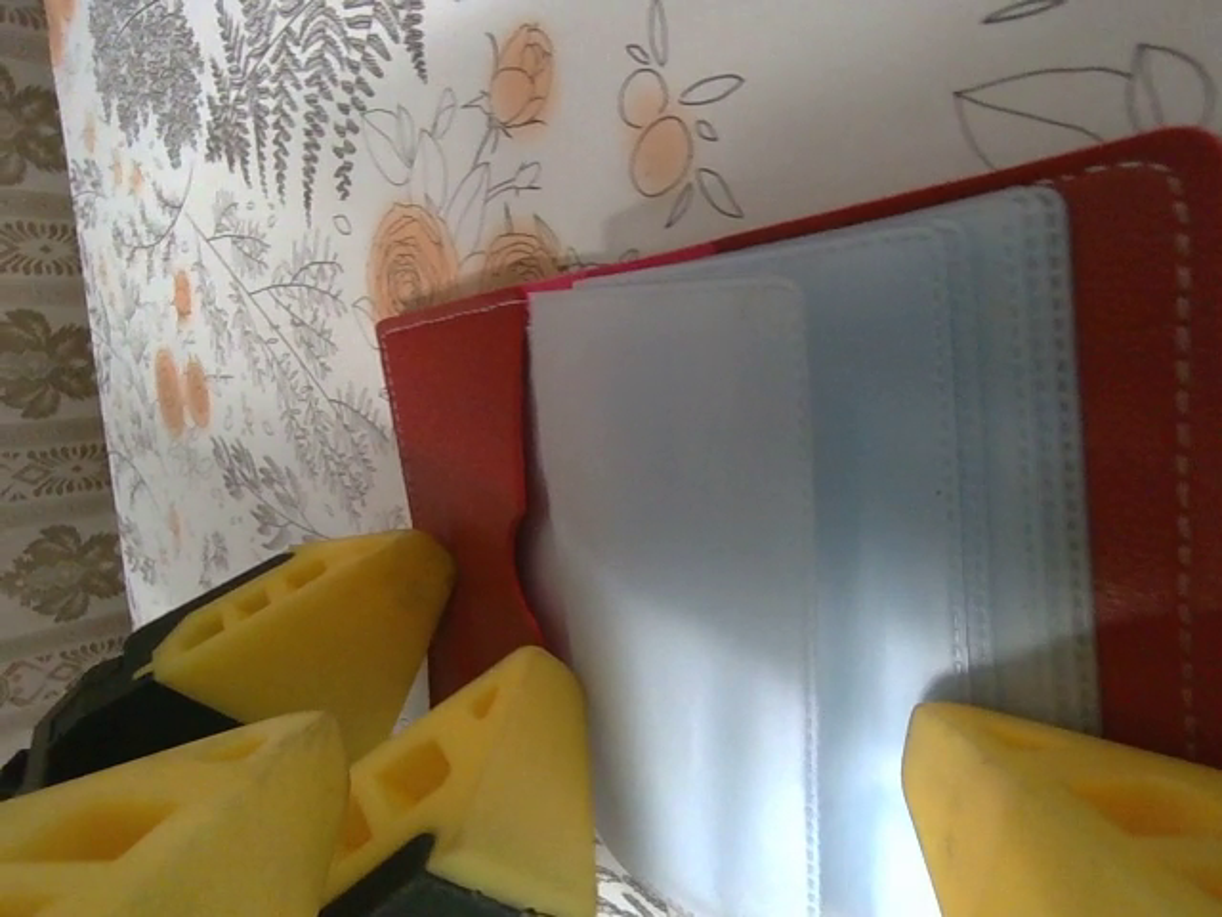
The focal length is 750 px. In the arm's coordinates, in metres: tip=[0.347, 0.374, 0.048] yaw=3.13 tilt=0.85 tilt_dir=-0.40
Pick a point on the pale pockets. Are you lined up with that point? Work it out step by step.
Pale pockets: at (764, 575)
Spot straight below the gripper: (732, 686)
Gap right in the picture ≈ 0.005 m
Gap up in the picture ≈ 0.018 m
Picture right, in the arm's axes = (cos(yaw), sin(yaw)) = (cos(3.13), sin(3.13)) = (-1.000, 0.012)
Picture up, in the arm's axes = (-sin(yaw), cos(yaw)) = (-0.012, -1.000)
Move = gap right * picture right + gap up * picture up = 0.005 * (-1.000, 0.012) + 0.018 * (-0.012, -1.000) = (-0.005, -0.018) m
New position = tip + move = (0.347, 0.374) + (-0.005, -0.018) = (0.342, 0.356) m
Length of the move = sqrt((-0.005)^2 + (-0.018)^2) = 0.019 m
Lined up (within 0.02 m)? 0.019 < 0.02, so yes
